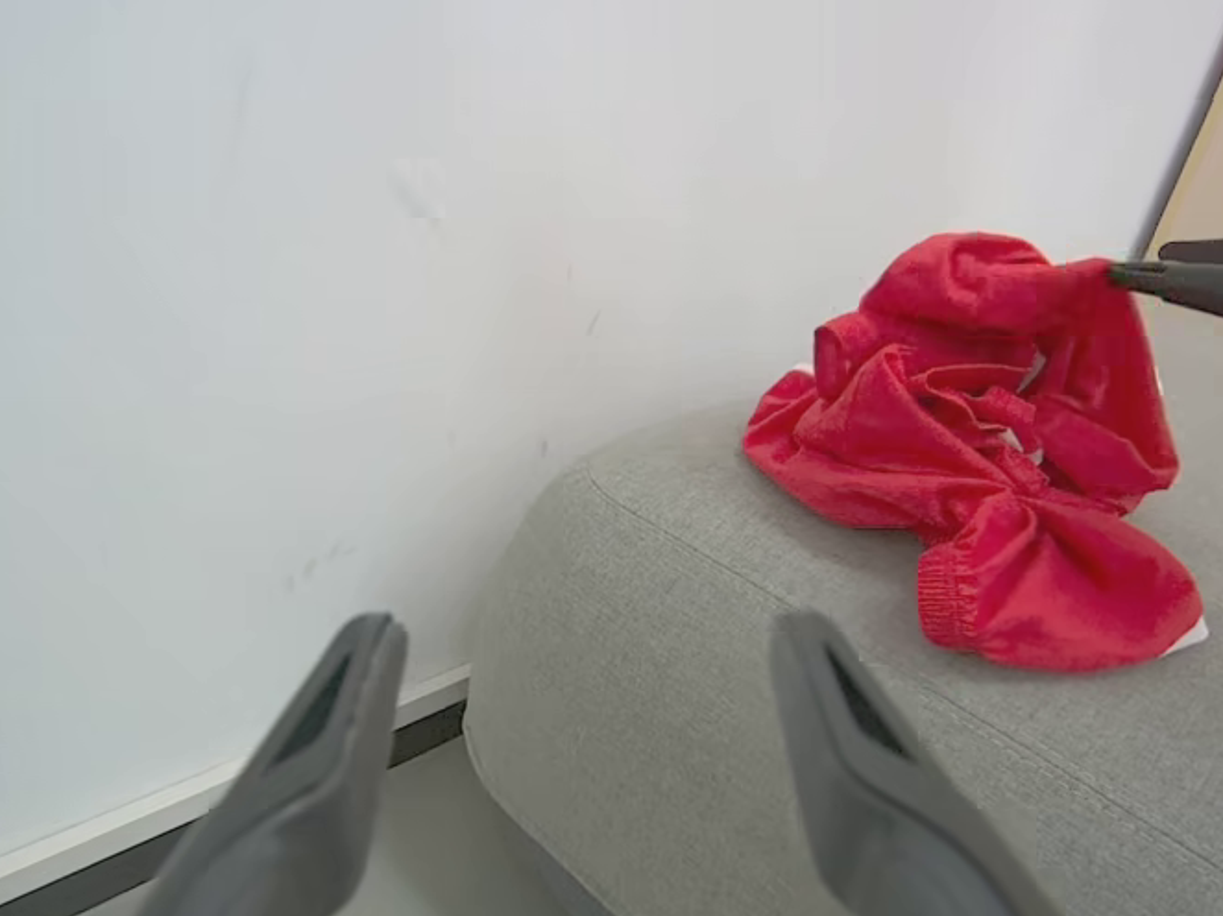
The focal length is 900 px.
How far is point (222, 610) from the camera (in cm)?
54.8
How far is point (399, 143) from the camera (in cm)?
48.4
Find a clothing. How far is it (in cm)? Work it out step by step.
Position in the image: (970, 433)
Endpoints: (865, 296), (1196, 628)
Apparent size = sqrt((1196 - 865)^2 + (628 - 296)^2) = 469 px
Real size ≈ 20.6 cm
Depth = focal length * real size / apparent size = 900 * 20.6 / 469 = 39.5 cm
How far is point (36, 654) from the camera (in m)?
0.474
